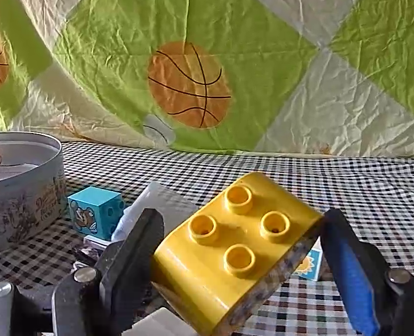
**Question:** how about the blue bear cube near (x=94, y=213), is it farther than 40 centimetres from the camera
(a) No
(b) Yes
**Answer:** a

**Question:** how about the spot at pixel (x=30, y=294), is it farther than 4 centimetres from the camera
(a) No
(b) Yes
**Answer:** b

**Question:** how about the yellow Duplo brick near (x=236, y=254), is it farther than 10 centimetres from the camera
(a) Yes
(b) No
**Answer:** b

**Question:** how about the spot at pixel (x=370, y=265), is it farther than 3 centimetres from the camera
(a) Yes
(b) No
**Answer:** a

